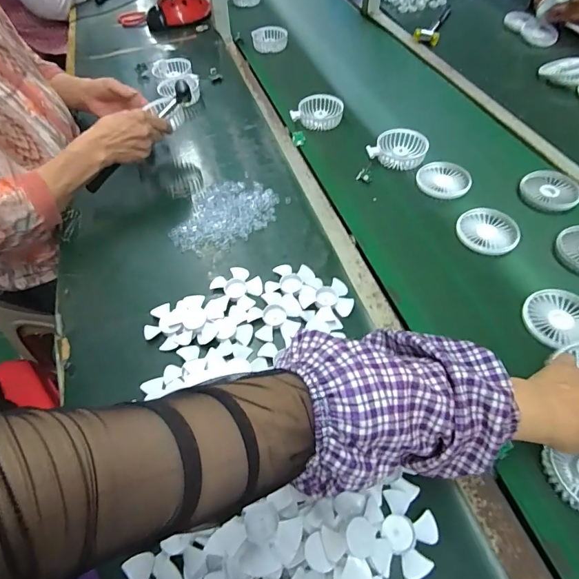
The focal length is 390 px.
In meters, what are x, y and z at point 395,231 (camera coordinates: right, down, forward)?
(0.170, -0.094, 0.632)

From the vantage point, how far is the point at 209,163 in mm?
732

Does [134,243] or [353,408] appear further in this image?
[134,243]

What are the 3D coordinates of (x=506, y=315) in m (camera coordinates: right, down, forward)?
(0.287, 0.034, 0.524)

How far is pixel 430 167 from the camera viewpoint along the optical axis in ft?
2.329

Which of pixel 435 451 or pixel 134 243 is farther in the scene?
pixel 134 243

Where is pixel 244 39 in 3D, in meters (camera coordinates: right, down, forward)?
(-0.126, -0.691, 1.069)

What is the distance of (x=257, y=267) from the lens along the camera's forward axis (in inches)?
22.47

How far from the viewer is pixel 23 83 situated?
635 millimetres

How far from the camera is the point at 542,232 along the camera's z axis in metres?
0.623

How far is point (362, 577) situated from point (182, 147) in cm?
75.5

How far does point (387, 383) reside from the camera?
272 millimetres

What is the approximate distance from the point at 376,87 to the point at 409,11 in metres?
0.330

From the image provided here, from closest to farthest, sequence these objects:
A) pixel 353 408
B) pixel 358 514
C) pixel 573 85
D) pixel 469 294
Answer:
pixel 353 408 → pixel 358 514 → pixel 469 294 → pixel 573 85

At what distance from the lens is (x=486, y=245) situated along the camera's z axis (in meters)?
0.596

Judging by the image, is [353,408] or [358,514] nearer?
[353,408]

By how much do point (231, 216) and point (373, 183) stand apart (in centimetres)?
26.1

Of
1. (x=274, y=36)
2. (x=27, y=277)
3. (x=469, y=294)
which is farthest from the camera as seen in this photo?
(x=274, y=36)

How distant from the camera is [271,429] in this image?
0.233 m

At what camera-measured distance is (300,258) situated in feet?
1.896

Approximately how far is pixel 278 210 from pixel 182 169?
258 mm

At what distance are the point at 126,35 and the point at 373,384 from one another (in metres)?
1.385

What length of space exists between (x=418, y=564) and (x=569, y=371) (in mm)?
229
